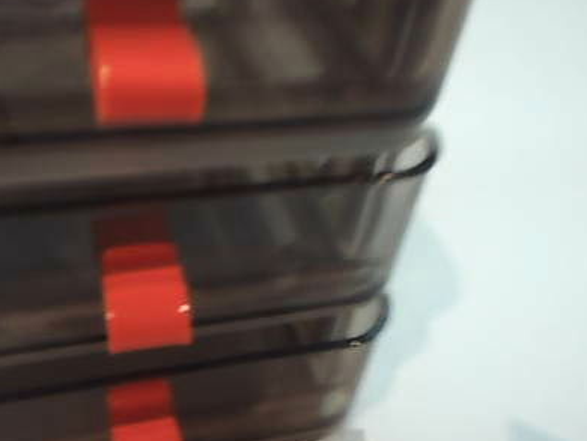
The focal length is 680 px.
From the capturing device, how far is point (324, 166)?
14.4 cm

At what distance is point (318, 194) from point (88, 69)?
56mm

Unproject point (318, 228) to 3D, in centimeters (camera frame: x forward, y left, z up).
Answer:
(15.1, -0.5, -0.2)

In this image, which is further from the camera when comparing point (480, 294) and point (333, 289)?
point (480, 294)

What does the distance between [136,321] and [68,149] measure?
3.4 cm

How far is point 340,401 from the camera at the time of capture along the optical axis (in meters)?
0.193

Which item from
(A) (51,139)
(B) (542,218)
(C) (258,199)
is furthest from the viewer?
(B) (542,218)

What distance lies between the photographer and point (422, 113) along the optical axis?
14.1 centimetres

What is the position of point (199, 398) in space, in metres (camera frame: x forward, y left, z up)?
(0.174, 0.024, -0.045)

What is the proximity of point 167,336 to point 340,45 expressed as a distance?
0.206 feet

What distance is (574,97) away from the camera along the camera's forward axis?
38.9cm

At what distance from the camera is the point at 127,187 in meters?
0.128

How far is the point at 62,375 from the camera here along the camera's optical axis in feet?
0.500

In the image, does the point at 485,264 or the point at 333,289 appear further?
the point at 485,264

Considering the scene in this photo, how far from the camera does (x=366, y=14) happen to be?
0.123m

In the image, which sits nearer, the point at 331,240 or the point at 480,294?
the point at 331,240

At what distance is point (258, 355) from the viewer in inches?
6.59

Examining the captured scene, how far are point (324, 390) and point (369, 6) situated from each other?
0.347ft

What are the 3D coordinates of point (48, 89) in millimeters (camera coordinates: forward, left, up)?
(109, 40, 21)

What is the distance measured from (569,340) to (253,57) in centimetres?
17.8

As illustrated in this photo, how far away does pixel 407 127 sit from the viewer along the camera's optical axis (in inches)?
5.55

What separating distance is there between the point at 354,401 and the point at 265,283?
0.065m

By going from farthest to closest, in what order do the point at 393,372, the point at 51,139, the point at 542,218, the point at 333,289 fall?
1. the point at 542,218
2. the point at 393,372
3. the point at 333,289
4. the point at 51,139
